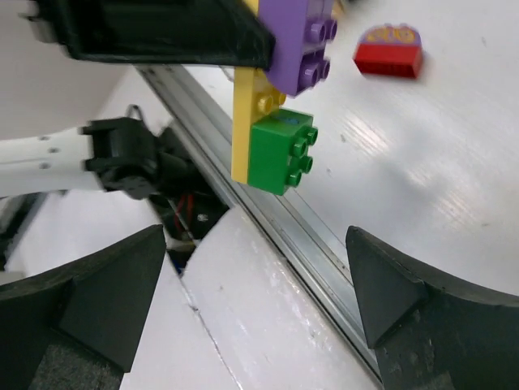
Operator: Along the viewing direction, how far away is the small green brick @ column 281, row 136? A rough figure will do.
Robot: The z-distance from the camera to the small green brick @ column 281, row 136 is 0.14 m.
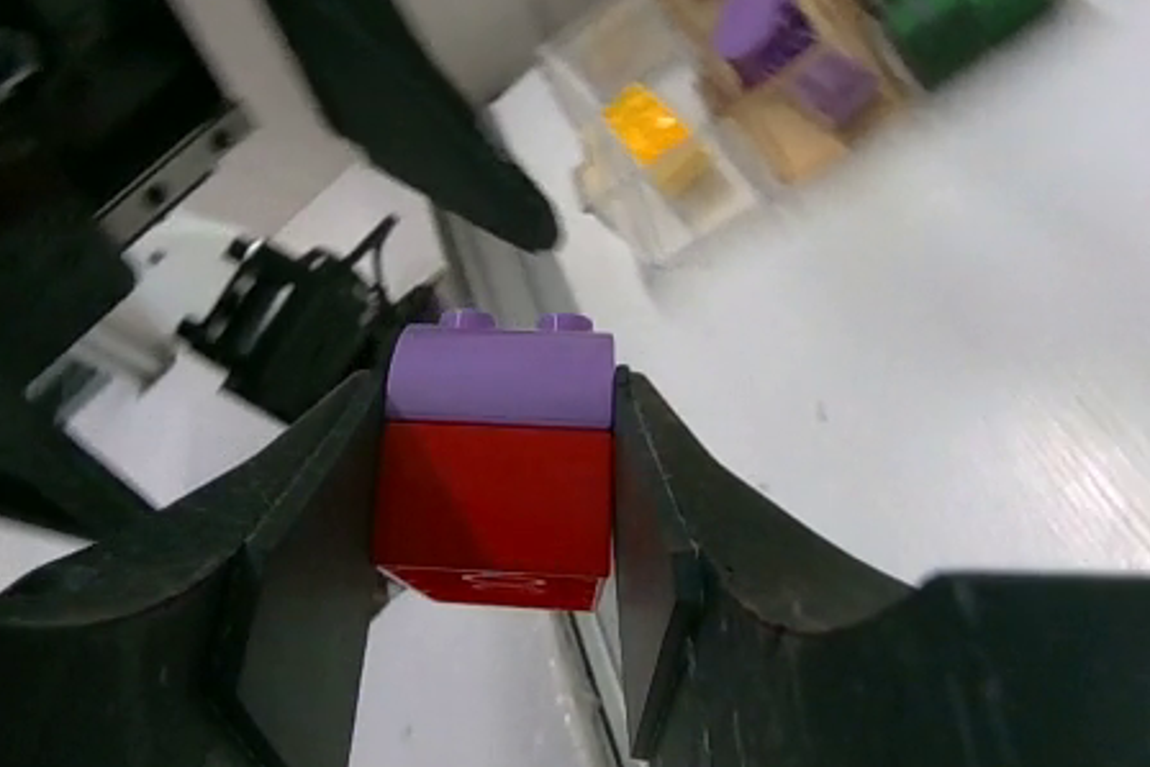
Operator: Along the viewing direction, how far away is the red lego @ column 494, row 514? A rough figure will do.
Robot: The z-distance from the camera to the red lego @ column 494, row 514 is 0.13 m.
